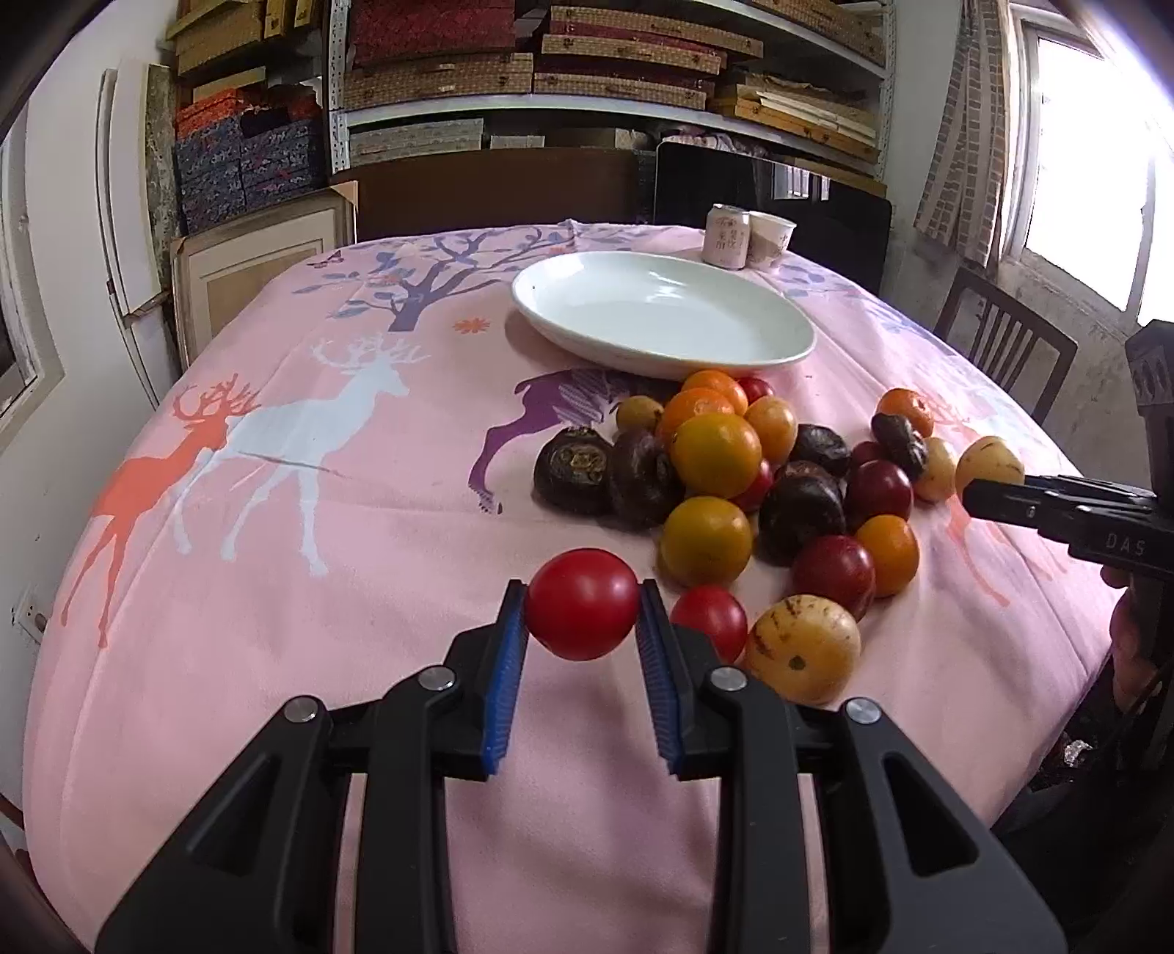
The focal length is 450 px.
If someone dragged the small red tomato at (585, 594) to the white oval plate at (658, 316), would that drag bring the object closer to the camera or farther from it?
=> farther
In the image, to move the small red tomato at (585, 594) to the white oval plate at (658, 316), is the direction down or up?
=> up
Quick check: is the small red tomato at (585, 594) less than 1cm wide? Write 1 for yes and 0 for no.
=> 0
